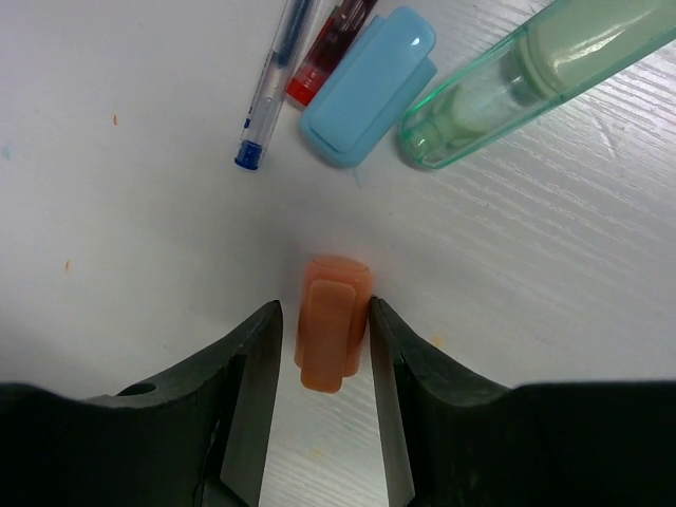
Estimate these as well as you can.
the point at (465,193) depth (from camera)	0.135 meters
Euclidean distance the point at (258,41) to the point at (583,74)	0.096 meters
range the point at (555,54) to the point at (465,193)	0.045 meters
